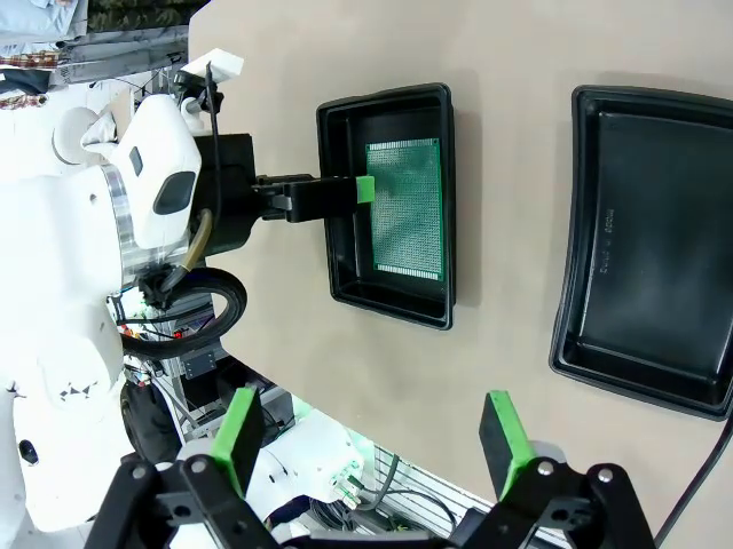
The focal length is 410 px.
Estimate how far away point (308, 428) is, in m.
0.75
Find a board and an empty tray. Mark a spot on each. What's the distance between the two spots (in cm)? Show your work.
Board: pixel (407, 206), depth ≈ 35.1 cm
Empty tray: pixel (653, 253), depth ≈ 22.0 cm
Offset in the image plane ≈ 15.9 cm
Depth offset = 35.1 - 22.0 = 13.1 cm
Distance = sqrt(offset in the image plane^2 + depth offset^2) = sqrt(15.9^2 + 13.1^2) = 20.6 cm
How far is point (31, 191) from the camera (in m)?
0.17
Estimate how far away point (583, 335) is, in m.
0.27
